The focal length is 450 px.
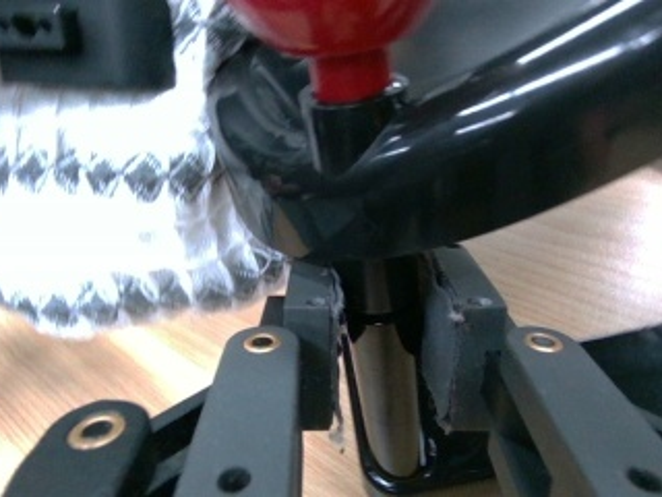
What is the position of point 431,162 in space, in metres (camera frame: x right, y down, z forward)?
(0.013, -0.011, 0.058)

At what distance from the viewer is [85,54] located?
0.10 m

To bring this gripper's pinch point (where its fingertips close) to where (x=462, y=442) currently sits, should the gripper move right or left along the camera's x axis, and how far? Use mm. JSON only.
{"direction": "right", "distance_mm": 20}

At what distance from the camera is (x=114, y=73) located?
101 millimetres

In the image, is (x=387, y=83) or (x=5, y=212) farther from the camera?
(x=5, y=212)

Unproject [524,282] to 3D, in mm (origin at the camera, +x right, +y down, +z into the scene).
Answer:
(85, 15, 194)

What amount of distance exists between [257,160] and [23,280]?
0.271ft

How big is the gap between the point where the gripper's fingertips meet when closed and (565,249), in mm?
137

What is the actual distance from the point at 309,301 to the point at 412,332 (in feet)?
0.08

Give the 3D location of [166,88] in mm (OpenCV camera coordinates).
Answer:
(-38, -37, 105)

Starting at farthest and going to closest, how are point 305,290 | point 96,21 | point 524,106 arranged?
point 96,21, point 305,290, point 524,106

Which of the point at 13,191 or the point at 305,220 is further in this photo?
the point at 13,191

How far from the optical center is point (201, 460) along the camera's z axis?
0.156 ft

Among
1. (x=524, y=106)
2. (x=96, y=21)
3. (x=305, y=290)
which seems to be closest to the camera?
(x=524, y=106)

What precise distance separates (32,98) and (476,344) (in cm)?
11.4

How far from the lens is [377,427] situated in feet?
0.32

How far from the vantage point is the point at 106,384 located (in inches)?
7.47

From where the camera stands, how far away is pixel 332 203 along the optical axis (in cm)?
6.5

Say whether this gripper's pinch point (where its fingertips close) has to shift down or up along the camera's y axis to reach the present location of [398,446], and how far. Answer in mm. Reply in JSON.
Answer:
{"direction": "down", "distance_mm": 37}

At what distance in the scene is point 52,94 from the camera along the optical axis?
108mm

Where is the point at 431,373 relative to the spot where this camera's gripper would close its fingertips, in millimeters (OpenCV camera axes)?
(8, 17, -27)

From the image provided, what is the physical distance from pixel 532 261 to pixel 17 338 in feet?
0.82

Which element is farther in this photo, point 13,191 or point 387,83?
point 13,191

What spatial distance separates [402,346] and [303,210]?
0.123 ft

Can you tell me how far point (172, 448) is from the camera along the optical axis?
6.2 cm

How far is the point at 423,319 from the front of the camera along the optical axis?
0.287 feet
